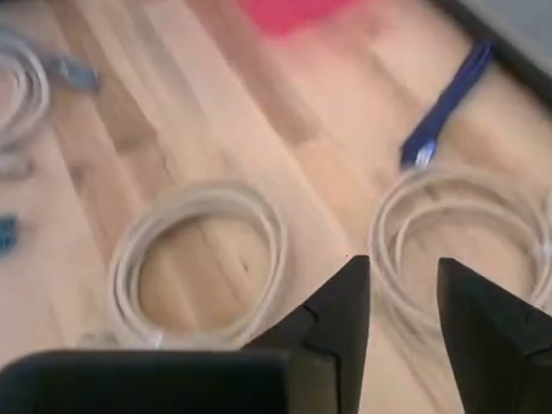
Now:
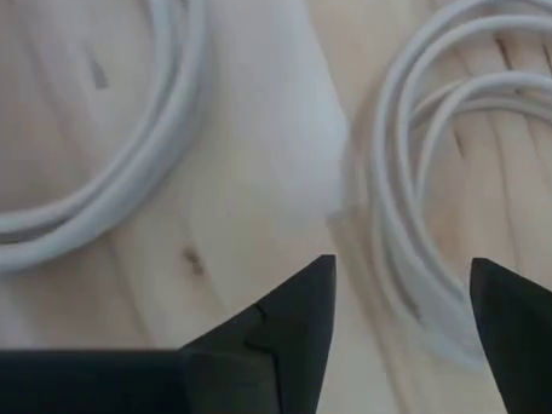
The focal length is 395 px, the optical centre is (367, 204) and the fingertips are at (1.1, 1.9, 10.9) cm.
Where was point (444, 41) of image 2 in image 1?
[397, 197]
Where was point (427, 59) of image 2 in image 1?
[389, 208]
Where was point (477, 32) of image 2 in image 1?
[414, 188]
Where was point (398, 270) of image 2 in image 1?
[402, 314]
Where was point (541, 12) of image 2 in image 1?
[444, 171]
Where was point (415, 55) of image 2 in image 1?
[382, 208]
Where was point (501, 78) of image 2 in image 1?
[433, 206]
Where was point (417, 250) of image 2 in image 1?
[407, 302]
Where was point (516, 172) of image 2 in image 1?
[458, 250]
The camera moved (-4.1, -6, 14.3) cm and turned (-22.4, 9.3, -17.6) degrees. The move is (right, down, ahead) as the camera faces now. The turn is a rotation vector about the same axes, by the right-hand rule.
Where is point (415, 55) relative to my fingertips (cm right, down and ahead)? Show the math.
Match in image 1: (382, 208)
Lens distortion: small
Corrected for the turn = (382, 208) rotated by (22.4, -9.3, 17.6) degrees = (340, 42)
Parallax in x = 340 - 415 = -75 px
Pixels from centre = 340 - 367 = -27 px
Depth = (focal length * move right - pixels from centre * move ahead) / parallax = (395 * (-4.1) - (-27) * 14.3) / (-75) = (-1619.5 - (-386.1)) / (-75) = -1233.4 / (-75) = 16.4 cm
Right of the camera = (x - centre x) * depth / focal length = (415 - 367) * 16.4 / 395 = 2.0 cm
Down from the camera = (y - centre y) * depth / focal length = (55 - 204) * 16.4 / 395 = -6.2 cm
From the fingertips = (right, down, depth) - fingertips = (2.0, -6.2, 16.4) - (1.1, 1.9, 10.9) = (0.9, -8.1, 5.5) cm
Would the fingertips close on that exact spot? no
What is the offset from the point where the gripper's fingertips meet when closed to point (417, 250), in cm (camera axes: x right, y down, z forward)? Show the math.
Match in image 1: (407, 302)
Lens distortion: small
Corrected for the turn = (407, 302) rotated by (22.4, -9.3, 17.6) degrees = (335, 145)
Parallax in y = 145 - 250 = -105 px
Pixels from centre = 145 - 204 = -59 px
Depth = (focal length * move down - pixels from centre * move ahead) / parallax = (395 * (-6) - (-59) * 14.3) / (-105) = (-2370 - (-843.7)) / (-105) = -1526.3 / (-105) = 14.5 cm
Right of the camera = (x - centre x) * depth / focal length = (417 - 367) * 14.5 / 395 = 1.8 cm
Down from the camera = (y - centre y) * depth / focal length = (250 - 204) * 14.5 / 395 = 1.7 cm
From the fingertips = (right, down, depth) - fingertips = (1.8, 1.7, 14.5) - (1.1, 1.9, 10.9) = (0.7, -0.2, 3.6) cm
Would the fingertips close on that exact spot? no
